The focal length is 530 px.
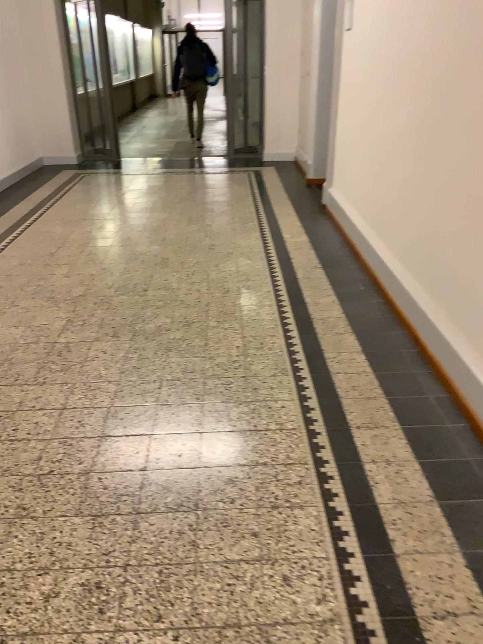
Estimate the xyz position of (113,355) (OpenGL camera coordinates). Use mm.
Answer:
(-650, -203, -2719)

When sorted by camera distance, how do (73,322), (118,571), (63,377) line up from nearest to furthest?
(118,571) < (63,377) < (73,322)

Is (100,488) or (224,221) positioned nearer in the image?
(100,488)

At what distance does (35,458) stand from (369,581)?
1269 millimetres

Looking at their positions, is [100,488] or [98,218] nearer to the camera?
[100,488]

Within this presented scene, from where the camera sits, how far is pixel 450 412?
222 centimetres

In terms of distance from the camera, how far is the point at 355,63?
4000 mm

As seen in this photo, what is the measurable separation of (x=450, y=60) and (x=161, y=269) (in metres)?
2.26

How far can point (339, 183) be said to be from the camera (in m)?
4.60

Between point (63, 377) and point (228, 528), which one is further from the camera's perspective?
point (63, 377)

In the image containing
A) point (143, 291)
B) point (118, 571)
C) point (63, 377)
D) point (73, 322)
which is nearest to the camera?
point (118, 571)

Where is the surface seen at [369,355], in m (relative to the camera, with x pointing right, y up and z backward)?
(0.65, -0.20, -2.69)

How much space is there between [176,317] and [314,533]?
1704 mm

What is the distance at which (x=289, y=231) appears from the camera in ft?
14.9

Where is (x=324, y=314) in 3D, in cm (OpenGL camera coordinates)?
(49, 0, -313)

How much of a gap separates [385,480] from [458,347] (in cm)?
75

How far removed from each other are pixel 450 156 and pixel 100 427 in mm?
1891

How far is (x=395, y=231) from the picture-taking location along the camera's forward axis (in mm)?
3117

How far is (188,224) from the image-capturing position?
4.79 meters

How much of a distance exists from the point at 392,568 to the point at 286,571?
308 millimetres

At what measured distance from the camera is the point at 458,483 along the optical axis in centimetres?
185

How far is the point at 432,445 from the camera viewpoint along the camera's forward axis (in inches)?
80.6

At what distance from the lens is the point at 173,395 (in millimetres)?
2389
